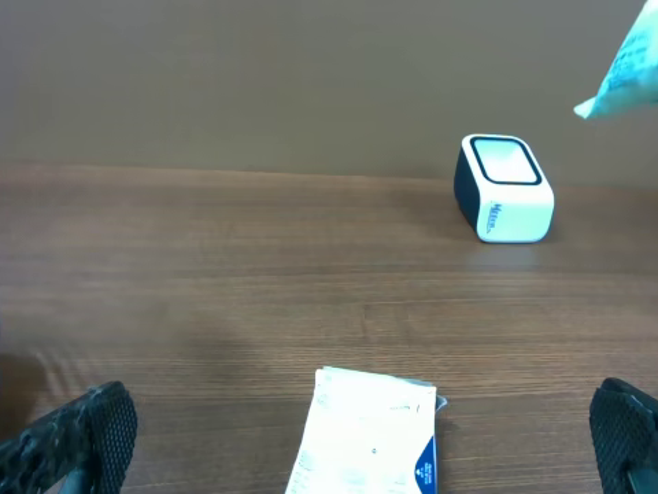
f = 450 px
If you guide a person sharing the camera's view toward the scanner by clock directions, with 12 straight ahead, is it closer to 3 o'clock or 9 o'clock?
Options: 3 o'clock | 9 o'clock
3 o'clock
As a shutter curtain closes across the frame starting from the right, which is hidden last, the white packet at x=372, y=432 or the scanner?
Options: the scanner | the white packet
the white packet
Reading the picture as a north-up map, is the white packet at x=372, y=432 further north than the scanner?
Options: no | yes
no
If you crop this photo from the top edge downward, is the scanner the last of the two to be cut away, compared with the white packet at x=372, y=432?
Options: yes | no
no
